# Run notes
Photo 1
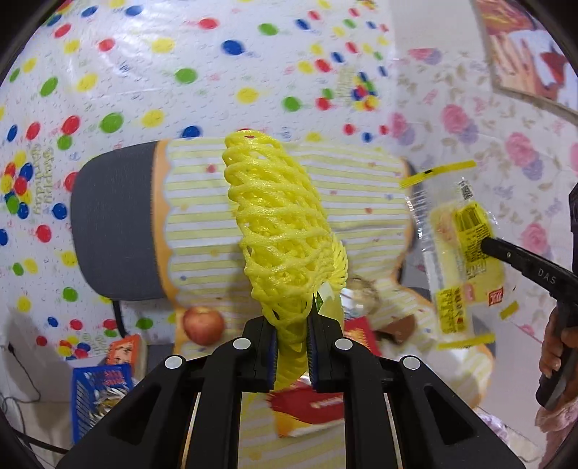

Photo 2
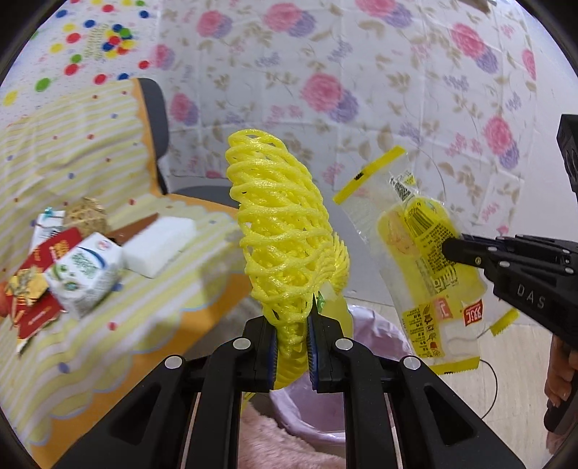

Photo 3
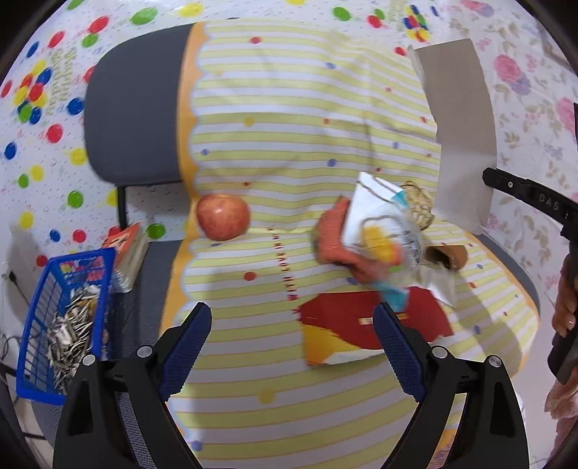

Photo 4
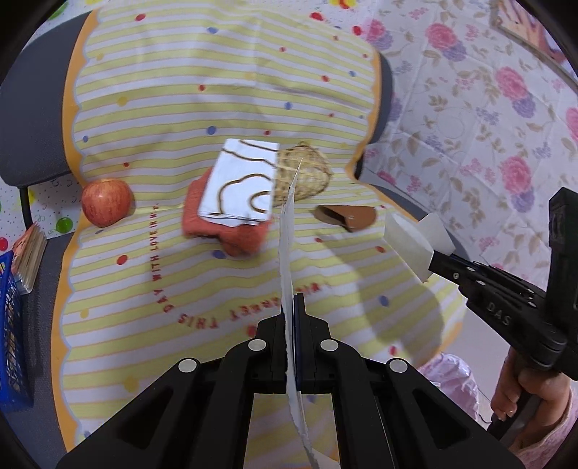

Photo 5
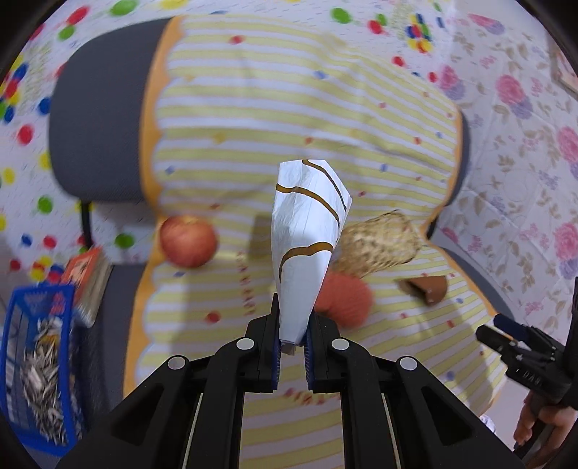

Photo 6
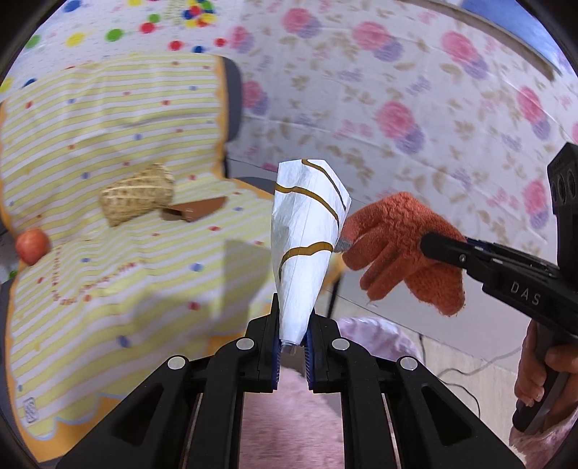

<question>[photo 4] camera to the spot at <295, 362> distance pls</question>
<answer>7.4 cm.</answer>
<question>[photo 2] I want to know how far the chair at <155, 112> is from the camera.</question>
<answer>41.0 cm.</answer>
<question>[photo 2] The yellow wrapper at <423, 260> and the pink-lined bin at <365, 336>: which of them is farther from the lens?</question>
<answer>The pink-lined bin.</answer>
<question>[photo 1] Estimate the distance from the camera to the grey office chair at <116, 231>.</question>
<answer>28.5 cm.</answer>
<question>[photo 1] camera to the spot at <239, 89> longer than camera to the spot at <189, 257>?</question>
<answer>Yes.</answer>
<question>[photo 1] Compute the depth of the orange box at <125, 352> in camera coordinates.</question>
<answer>26.4 cm.</answer>
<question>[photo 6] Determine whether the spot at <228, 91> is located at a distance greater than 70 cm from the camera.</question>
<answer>No.</answer>
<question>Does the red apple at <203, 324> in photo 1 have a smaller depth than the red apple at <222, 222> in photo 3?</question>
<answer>No.</answer>
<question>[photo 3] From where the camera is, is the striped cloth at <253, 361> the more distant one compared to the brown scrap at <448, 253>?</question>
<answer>No.</answer>
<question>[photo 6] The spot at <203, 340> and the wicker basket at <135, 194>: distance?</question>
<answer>26.6 cm.</answer>
